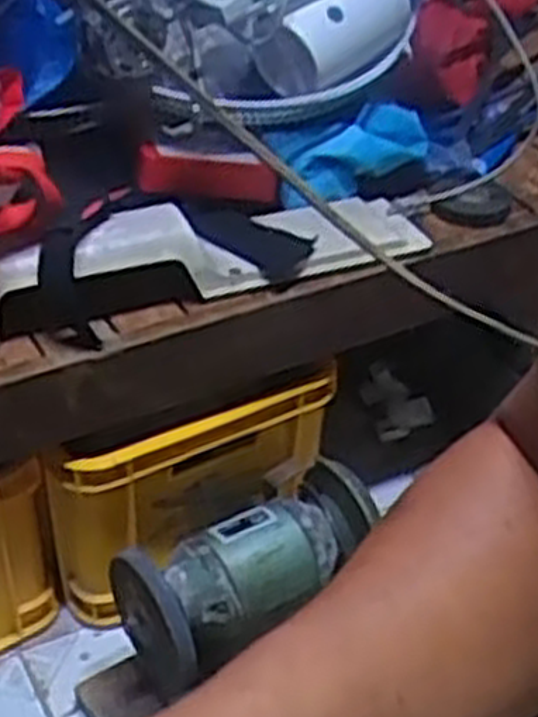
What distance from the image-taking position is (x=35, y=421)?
1100 millimetres

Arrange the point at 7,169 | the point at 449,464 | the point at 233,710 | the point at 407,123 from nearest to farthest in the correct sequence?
the point at 233,710, the point at 449,464, the point at 7,169, the point at 407,123

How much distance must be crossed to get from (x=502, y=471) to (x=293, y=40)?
0.820 meters

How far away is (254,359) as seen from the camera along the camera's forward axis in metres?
1.201

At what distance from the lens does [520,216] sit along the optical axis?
1301 mm

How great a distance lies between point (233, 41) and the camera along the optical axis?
120.2 centimetres

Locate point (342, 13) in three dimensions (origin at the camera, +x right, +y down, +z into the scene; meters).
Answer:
(0.079, -0.366, 1.177)

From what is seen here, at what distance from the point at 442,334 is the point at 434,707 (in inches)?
48.25

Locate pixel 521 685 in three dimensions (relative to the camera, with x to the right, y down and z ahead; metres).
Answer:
(0.095, 0.122, 0.411)

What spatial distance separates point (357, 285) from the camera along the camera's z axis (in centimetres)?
121.1

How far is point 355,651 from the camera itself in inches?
14.78

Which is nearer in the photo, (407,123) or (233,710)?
(233,710)

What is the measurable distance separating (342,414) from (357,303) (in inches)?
15.00

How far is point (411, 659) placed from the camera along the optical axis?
1.253ft

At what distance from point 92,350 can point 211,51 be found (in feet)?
1.175

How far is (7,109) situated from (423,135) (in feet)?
1.635

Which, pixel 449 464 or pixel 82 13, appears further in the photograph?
pixel 82 13

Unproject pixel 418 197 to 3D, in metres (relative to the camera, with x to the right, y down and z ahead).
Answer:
(0.178, -0.190, 1.310)

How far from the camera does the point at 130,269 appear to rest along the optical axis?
1.103m

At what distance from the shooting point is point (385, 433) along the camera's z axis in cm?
154.4

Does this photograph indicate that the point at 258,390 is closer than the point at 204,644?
No

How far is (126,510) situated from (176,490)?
0.067 meters

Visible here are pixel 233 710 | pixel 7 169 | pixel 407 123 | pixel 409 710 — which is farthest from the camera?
pixel 407 123
